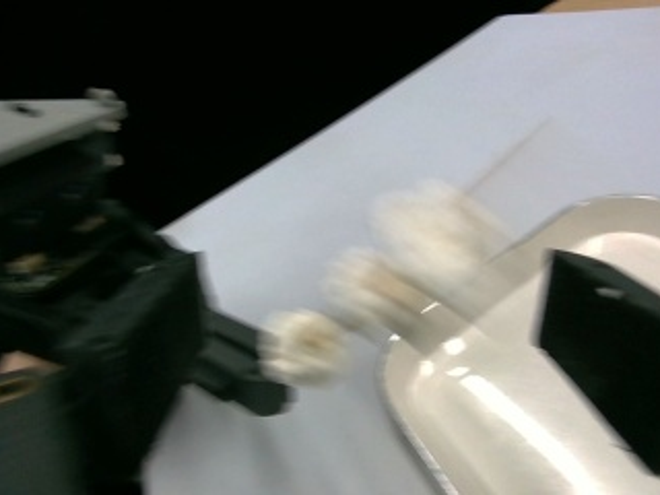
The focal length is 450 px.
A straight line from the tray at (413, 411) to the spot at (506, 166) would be 18.5 centimetres long.
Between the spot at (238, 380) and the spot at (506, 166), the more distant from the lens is the spot at (506, 166).
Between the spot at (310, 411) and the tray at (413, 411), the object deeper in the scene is the spot at (310, 411).
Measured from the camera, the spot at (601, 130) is 28.0 centimetres away.
